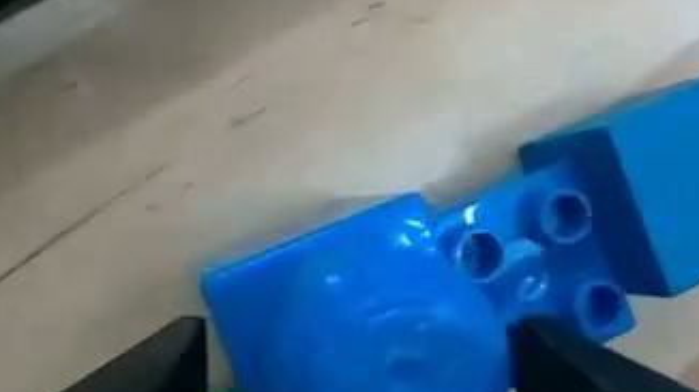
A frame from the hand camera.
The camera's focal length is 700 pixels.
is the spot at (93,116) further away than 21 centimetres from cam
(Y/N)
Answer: N.
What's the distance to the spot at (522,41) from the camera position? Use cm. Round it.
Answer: Depth: 14 centimetres.
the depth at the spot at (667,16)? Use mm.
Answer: 147 millimetres or so.
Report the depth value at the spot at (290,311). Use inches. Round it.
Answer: I'd say 3 inches.
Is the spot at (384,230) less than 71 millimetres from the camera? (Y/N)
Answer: N.
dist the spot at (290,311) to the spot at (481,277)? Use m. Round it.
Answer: Looks like 0.04 metres.
